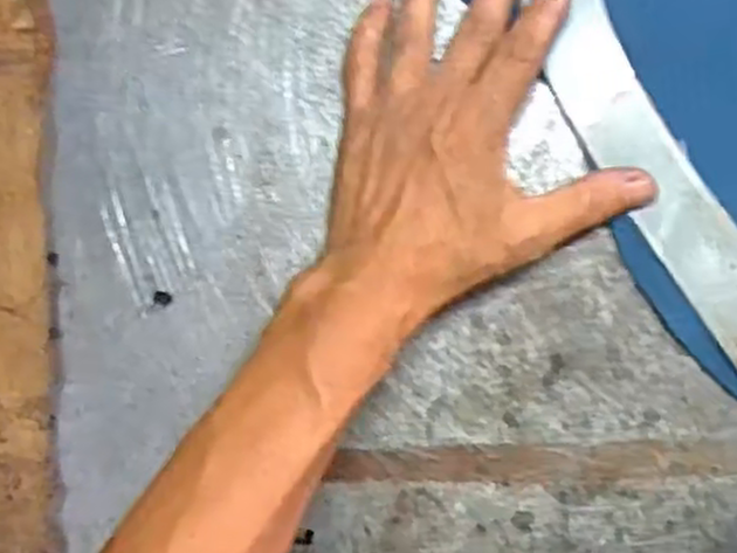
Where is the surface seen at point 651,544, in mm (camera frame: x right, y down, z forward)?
(124, 117, 377)

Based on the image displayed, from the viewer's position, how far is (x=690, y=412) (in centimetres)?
37.5

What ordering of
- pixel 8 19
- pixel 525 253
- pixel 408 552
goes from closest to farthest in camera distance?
pixel 525 253
pixel 408 552
pixel 8 19

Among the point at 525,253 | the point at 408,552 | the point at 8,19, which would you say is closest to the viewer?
the point at 525,253

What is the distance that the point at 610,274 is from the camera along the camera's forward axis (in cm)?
38.3

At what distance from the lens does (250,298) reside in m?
0.413

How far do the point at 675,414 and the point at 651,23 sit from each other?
17.1cm

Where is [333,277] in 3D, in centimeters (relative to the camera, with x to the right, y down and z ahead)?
(-1.4, 0.0, 35.7)

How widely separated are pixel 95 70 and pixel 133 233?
0.081 m

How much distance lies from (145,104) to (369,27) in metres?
0.116

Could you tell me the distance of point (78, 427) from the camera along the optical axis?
0.429m

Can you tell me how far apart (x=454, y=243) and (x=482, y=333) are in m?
0.059

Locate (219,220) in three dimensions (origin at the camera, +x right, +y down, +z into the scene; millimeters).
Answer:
(-71, -27, 420)

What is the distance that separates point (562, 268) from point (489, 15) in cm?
11.5

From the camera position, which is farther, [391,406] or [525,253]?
[391,406]

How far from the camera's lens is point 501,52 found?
36.6 cm

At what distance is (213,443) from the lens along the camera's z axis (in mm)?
330

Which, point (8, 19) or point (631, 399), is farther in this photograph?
point (8, 19)

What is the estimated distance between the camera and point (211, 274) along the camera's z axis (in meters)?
0.420

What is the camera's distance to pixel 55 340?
43.3 cm

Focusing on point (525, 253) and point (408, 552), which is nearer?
point (525, 253)

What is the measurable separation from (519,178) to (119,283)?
0.197 m

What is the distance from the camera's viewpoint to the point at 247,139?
1.365 ft
